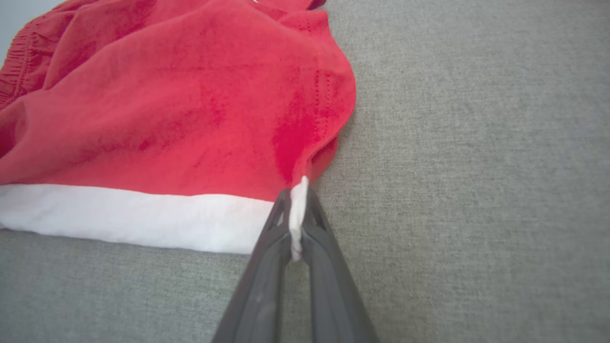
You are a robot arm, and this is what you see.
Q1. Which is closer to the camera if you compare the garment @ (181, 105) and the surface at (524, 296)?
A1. The surface at (524, 296)

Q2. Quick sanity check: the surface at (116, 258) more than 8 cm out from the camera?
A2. Yes

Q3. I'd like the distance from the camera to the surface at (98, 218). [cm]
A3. About 11.4 cm

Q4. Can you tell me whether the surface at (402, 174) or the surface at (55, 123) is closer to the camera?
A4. The surface at (402, 174)

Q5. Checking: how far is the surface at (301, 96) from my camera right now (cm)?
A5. About 11.4 cm

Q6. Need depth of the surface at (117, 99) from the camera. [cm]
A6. About 12.7 cm

